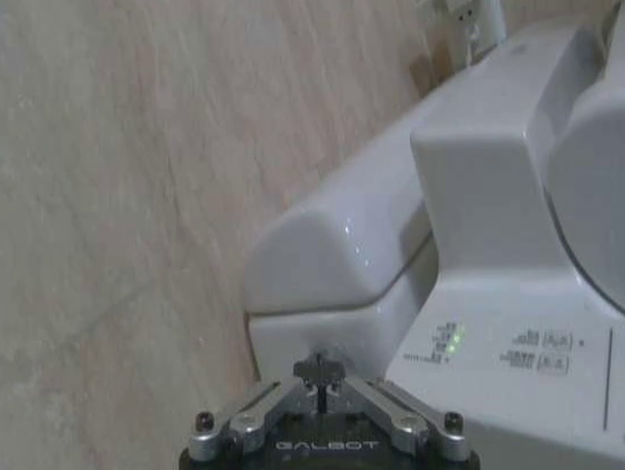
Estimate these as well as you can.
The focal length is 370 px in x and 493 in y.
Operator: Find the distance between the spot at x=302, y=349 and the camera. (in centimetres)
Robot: 30.1
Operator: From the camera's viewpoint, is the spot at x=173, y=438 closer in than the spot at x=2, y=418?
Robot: no
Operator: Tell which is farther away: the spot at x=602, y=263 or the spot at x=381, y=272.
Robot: spot at x=381, y=272
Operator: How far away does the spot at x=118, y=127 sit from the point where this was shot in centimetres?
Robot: 31.9
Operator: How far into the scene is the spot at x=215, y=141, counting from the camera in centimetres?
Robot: 38.7
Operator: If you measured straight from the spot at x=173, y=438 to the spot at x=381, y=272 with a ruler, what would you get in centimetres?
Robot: 19.9
